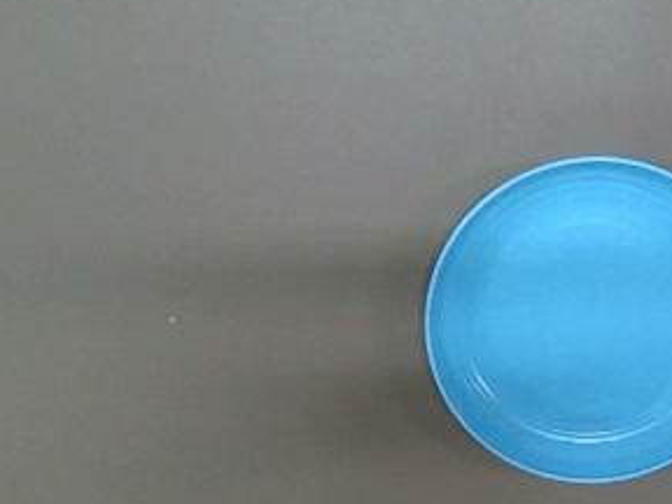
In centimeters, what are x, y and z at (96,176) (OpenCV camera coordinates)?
(-13.8, -4.5, 56.1)

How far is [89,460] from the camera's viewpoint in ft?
1.95

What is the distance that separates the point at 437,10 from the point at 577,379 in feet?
0.77

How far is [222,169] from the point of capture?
1.805 ft

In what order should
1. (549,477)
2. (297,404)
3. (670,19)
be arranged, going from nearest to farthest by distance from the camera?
(670,19), (549,477), (297,404)

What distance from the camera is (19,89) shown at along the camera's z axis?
21.98 inches

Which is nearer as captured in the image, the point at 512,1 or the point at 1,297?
the point at 512,1

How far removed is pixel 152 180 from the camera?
55.7 centimetres

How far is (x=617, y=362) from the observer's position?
52.8 cm

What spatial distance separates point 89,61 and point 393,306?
22.6 cm

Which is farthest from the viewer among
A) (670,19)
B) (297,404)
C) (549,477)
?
(297,404)

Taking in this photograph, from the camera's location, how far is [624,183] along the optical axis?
506 mm

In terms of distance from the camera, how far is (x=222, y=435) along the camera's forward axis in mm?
580

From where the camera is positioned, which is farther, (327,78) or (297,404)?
(297,404)

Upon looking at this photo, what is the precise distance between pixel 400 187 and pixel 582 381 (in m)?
0.16

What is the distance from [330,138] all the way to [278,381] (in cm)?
15.2

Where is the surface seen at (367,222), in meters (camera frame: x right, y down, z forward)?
(0.020, -0.018, 0.543)

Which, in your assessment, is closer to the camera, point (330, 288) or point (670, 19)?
point (670, 19)

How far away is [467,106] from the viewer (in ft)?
1.72

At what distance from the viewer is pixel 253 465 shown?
581 mm

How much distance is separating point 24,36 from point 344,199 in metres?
0.20

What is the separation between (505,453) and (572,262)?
0.12 m

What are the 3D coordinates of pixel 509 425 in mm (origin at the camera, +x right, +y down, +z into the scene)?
(105, 105, 538)
